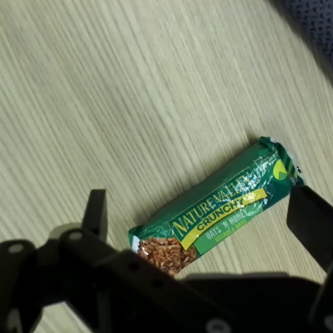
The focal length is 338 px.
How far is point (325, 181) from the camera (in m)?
0.263
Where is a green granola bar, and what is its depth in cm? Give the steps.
Location: (214, 208)
Edges: (198, 184), (232, 232)
Span in pixels = √((232 - 198)² + (232 - 184)²) = 59 px
True span ≈ 4.0 cm
Depth = focal length · true span / span in pixels = 338 · 4.0 / 59 = 22.9 cm
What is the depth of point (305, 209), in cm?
14.2
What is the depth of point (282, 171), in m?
0.227
